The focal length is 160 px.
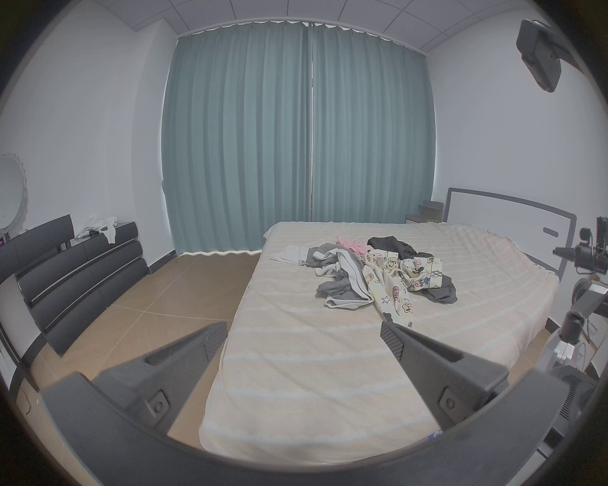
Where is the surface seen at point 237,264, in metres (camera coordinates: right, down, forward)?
(-0.685, 0.218, 1.632)

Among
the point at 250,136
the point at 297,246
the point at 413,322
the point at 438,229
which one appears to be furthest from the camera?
the point at 250,136

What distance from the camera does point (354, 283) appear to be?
467 millimetres

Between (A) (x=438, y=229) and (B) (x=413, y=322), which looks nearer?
(B) (x=413, y=322)

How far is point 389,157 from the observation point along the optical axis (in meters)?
1.644

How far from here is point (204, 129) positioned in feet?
4.414

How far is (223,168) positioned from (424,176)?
96.15 inches

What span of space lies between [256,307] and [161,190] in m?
1.902

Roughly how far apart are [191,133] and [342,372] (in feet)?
7.130

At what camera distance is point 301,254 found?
0.722m

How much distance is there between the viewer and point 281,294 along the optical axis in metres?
0.493

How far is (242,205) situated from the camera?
171.8 cm

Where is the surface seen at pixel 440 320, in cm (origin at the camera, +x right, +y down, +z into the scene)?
(37.3, 21.2, 33.7)

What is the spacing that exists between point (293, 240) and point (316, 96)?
5.094 feet

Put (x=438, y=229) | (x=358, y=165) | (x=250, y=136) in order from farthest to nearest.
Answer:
(x=358, y=165) > (x=250, y=136) > (x=438, y=229)

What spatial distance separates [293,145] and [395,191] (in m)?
1.319

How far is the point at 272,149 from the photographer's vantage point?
1524 mm

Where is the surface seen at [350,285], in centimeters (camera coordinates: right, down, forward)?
(13.8, 12.5, 46.8)

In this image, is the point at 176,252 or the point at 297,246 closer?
the point at 297,246

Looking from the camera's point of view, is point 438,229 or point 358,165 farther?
point 358,165

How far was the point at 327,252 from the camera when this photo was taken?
64.8 centimetres

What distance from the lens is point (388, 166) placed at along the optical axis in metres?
1.681

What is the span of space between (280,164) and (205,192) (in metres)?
0.878
